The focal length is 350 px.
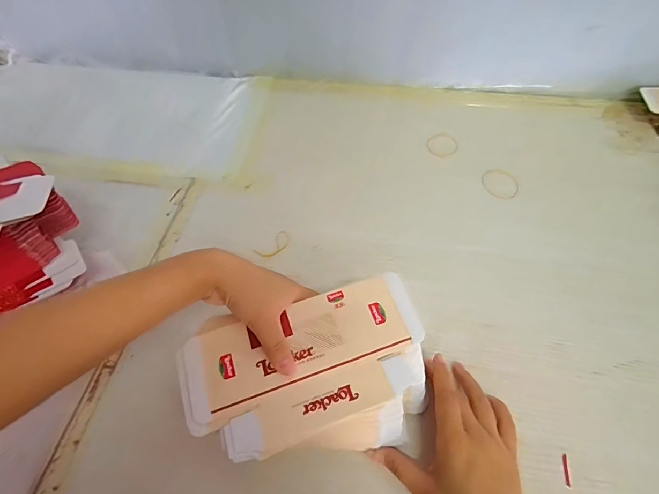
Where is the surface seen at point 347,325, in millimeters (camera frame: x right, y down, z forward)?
(16, 68, 303)

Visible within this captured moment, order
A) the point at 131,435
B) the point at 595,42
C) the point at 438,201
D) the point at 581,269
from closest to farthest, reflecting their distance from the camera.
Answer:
the point at 131,435 → the point at 581,269 → the point at 438,201 → the point at 595,42

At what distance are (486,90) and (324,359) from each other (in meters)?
0.566

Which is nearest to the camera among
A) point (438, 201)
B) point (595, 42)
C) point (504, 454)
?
point (504, 454)

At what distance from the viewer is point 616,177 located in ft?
1.573

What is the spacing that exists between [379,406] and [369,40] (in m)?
0.579

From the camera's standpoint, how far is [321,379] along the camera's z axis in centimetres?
28.0

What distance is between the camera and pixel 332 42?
0.605 metres

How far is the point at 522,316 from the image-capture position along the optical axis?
1.262ft

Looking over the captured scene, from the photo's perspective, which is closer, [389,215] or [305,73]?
[389,215]

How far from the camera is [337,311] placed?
1.011 feet

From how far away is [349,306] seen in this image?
1.017ft

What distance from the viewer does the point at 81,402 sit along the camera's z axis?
0.337 metres

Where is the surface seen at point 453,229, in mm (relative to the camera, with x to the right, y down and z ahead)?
(167, -23, 469)

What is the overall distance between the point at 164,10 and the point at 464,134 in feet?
1.759

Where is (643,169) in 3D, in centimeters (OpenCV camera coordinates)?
(44.3, -10.9, 49.4)

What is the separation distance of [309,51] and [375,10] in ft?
0.414

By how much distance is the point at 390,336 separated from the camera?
0.298m

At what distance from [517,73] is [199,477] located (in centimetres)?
71.8

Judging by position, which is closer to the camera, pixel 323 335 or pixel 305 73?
pixel 323 335

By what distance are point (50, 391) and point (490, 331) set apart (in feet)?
1.250

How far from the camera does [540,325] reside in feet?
1.242

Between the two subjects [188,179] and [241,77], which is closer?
[188,179]
